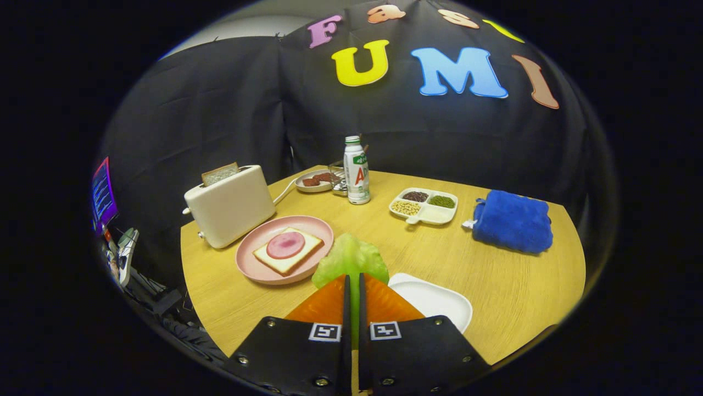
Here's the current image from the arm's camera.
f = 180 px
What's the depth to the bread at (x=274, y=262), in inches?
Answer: 10.5 in.
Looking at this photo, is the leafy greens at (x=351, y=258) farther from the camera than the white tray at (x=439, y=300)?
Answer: No.
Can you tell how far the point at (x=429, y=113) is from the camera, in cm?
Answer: 54.5 cm.
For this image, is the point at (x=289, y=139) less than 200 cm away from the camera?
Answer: Yes.
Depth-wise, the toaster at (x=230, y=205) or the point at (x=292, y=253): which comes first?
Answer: The point at (x=292, y=253).
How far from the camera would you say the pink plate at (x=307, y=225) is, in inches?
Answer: 15.0 in.
